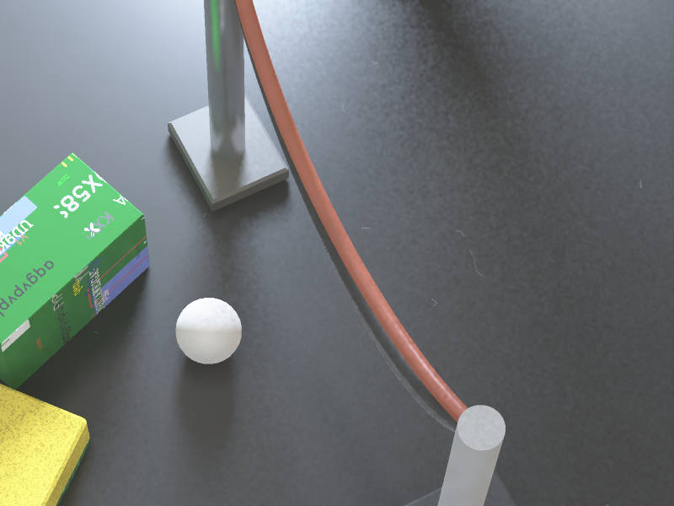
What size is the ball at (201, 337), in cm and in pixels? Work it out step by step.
True span: about 4.2 cm
Edge pixels: (185, 354), (231, 308)
Span in pixels = sqrt((231 - 185)^2 + (354 - 308)^2) = 65 px
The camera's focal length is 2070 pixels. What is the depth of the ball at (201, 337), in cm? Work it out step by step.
Depth = focal length * true span / span in pixels = 2070 * 4.2 / 65 = 133.8 cm
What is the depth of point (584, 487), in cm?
132.9
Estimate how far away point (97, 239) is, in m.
1.31
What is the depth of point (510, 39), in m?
1.47
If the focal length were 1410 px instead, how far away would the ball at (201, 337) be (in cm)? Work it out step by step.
Depth = focal length * true span / span in pixels = 1410 * 4.2 / 65 = 91.1 cm
